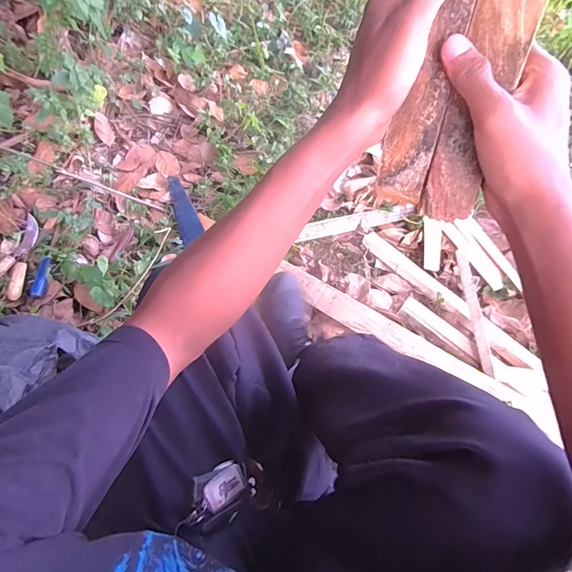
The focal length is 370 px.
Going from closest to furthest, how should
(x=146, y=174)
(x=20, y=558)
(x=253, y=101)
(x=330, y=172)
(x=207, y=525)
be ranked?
(x=20, y=558), (x=330, y=172), (x=207, y=525), (x=146, y=174), (x=253, y=101)

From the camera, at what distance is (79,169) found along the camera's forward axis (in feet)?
3.08

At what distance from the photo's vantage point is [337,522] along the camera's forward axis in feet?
1.28

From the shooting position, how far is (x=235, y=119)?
110.9 cm

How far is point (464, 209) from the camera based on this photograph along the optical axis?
295 millimetres

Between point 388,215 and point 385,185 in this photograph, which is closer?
point 385,185

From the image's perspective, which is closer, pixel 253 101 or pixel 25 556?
pixel 25 556

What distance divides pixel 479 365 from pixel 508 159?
661 mm

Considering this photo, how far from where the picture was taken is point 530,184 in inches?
9.43

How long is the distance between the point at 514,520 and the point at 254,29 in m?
1.54

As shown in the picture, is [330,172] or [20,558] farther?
[330,172]

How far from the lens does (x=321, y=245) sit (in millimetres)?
1011

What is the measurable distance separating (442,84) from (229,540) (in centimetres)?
52.5

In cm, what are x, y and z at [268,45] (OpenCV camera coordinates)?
(-6.8, -90.5, 131.5)

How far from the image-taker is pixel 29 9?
997mm

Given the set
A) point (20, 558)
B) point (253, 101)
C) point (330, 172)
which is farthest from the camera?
point (253, 101)

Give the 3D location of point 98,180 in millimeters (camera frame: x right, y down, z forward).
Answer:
(-517, -294, 975)

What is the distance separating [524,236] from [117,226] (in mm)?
890

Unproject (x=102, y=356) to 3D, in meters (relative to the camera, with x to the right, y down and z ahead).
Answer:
(-0.139, 0.052, 0.281)

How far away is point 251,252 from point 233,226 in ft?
0.09

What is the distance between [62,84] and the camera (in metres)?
0.77

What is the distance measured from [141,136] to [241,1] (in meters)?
0.75

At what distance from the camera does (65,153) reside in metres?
0.90
